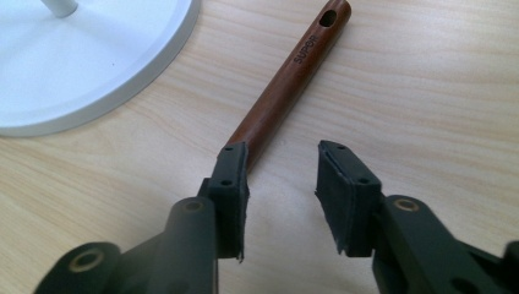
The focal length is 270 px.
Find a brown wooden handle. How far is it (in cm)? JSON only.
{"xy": [262, 121], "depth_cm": 13.8}
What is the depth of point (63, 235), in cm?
14.0
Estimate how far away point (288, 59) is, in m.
0.151
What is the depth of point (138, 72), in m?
0.165
